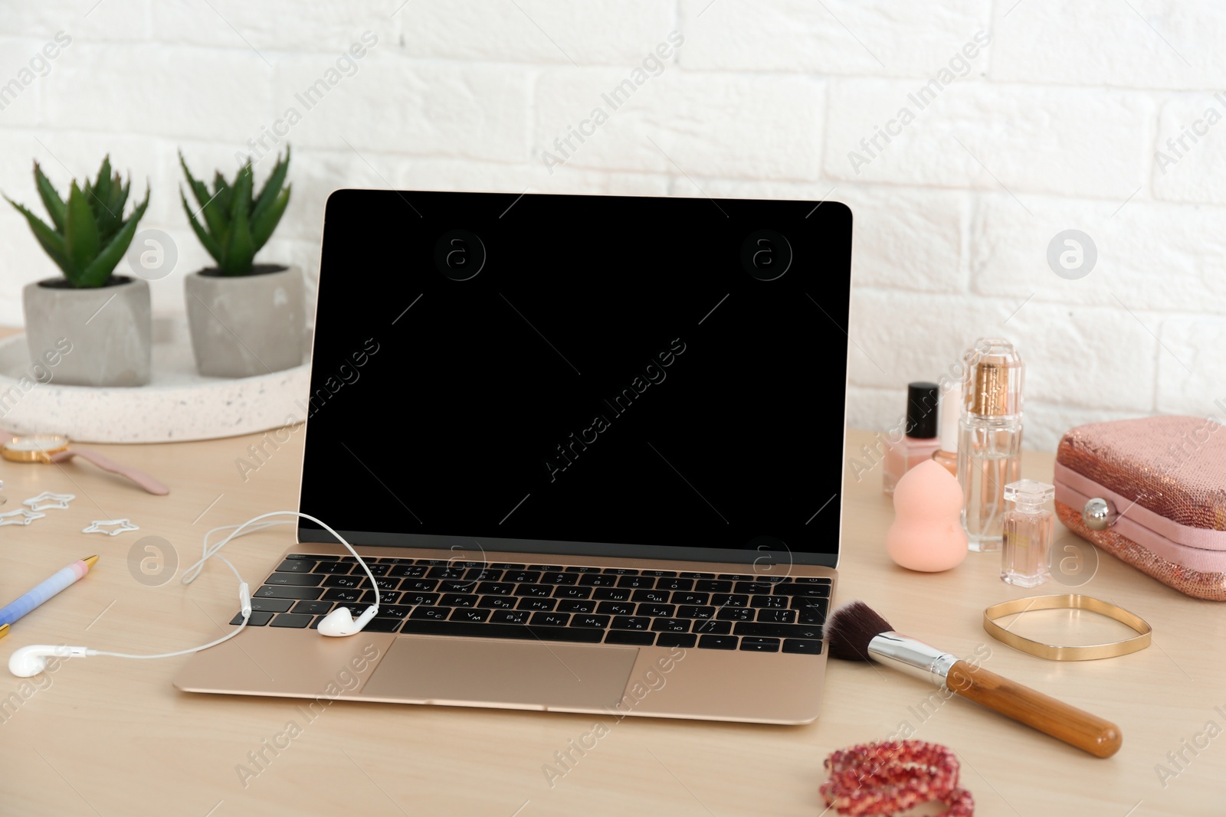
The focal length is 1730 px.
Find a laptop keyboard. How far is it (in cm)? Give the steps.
Pixel: (555, 602)
Edge pixels: (255, 593), (824, 618)
Apparent span = sqrt((824 - 255)^2 + (618 - 593)^2) = 570 px
Real span ≈ 26.5 cm
Depth = focal length * real span / apparent span = 1730 * 26.5 / 570 = 80.4 cm
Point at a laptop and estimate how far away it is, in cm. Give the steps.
Pixel: (567, 459)
Edge pixels: (175, 680), (846, 322)
Apparent span = sqrt((846 - 175)^2 + (680 - 322)^2) = 761 px
Real span ≈ 38.6 cm
Depth = focal length * real span / apparent span = 1730 * 38.6 / 761 = 87.8 cm
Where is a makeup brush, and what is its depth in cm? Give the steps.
Pixel: (966, 680)
Edge pixels: (829, 621), (1119, 746)
Apparent span = sqrt((1119 - 829)^2 + (746 - 621)^2) = 316 px
Real span ≈ 13.2 cm
Depth = focal length * real span / apparent span = 1730 * 13.2 / 316 = 72.3 cm
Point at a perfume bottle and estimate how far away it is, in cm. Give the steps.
Pixel: (987, 439)
Edge pixels: (982, 551), (994, 338)
Apparent span = sqrt((994 - 982)^2 + (551 - 338)^2) = 213 px
Real span ≈ 11.1 cm
Depth = focal length * real span / apparent span = 1730 * 11.1 / 213 = 90.2 cm
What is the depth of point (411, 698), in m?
0.715
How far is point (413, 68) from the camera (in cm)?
113.0
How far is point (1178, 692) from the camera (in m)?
0.731
